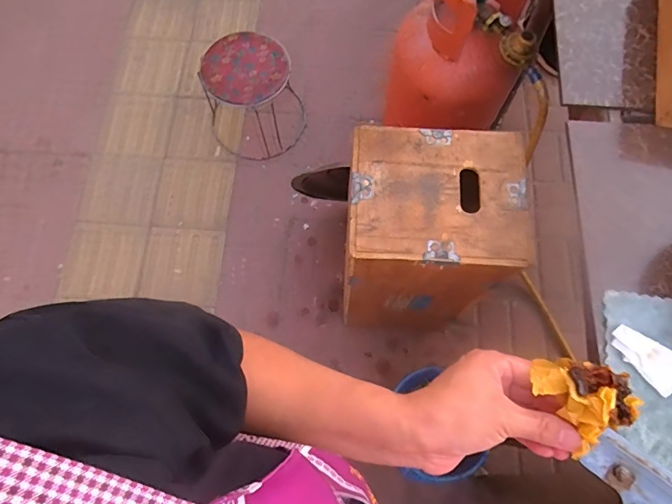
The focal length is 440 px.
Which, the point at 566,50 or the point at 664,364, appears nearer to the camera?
the point at 664,364

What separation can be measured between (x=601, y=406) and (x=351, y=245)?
47.8 centimetres

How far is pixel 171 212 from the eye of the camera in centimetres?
143.2

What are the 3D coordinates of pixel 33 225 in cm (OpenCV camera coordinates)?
(-98.4, -8.8, 142.7)

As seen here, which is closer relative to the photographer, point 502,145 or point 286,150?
point 502,145

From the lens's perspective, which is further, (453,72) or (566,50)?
(453,72)

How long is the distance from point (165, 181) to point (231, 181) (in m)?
0.216

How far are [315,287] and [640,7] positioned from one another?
1.024 meters

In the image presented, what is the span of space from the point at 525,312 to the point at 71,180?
153.0 centimetres

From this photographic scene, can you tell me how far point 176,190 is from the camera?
1462 millimetres

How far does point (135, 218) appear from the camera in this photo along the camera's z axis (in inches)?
56.58

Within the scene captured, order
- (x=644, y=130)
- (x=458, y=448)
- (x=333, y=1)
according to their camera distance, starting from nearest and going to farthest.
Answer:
(x=458, y=448) → (x=644, y=130) → (x=333, y=1)

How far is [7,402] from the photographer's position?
173mm

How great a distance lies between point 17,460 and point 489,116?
1149 millimetres

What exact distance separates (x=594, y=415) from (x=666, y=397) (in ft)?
1.296

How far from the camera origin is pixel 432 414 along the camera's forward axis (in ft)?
0.953

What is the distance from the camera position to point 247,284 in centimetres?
139.8

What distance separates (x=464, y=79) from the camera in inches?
39.86

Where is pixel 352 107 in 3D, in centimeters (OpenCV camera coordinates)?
(6.3, -54.2, 163.7)

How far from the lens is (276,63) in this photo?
4.281 ft

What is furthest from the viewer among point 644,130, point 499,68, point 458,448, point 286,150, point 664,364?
point 286,150

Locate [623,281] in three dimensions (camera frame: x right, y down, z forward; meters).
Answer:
(0.411, 0.042, 0.624)

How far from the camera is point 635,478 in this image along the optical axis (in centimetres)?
28.0
